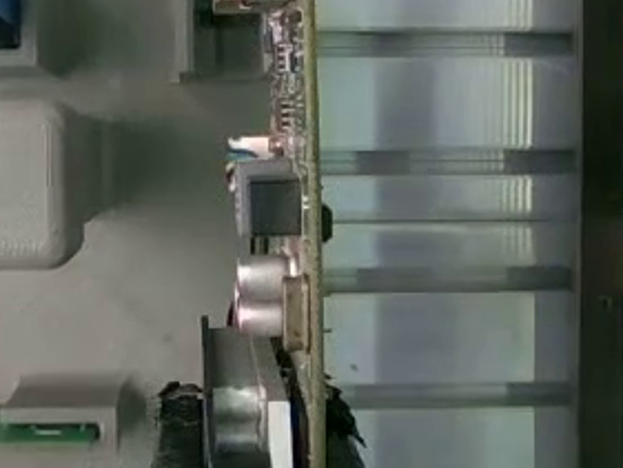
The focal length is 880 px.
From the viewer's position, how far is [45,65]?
24.6cm

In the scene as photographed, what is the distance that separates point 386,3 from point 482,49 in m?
0.04

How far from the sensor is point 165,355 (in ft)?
0.95

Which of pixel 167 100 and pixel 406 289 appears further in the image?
pixel 406 289

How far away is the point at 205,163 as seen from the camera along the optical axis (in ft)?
0.94

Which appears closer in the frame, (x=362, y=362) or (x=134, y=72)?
(x=134, y=72)

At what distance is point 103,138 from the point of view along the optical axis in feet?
0.91

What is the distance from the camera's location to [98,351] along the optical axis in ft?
0.94

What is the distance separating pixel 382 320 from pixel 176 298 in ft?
0.23

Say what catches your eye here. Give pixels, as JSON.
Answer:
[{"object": "gpu", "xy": [293, 176]}]

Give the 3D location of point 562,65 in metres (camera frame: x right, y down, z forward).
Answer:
(0.084, -0.057, 0.300)

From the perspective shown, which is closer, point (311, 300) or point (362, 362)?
point (311, 300)

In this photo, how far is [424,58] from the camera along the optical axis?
0.969 ft

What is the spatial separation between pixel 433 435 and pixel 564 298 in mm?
64

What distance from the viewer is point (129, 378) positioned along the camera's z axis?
289 mm

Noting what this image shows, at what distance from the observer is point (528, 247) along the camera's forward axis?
1.004 feet

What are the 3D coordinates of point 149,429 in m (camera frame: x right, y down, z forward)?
(-0.054, 0.064, 0.291)
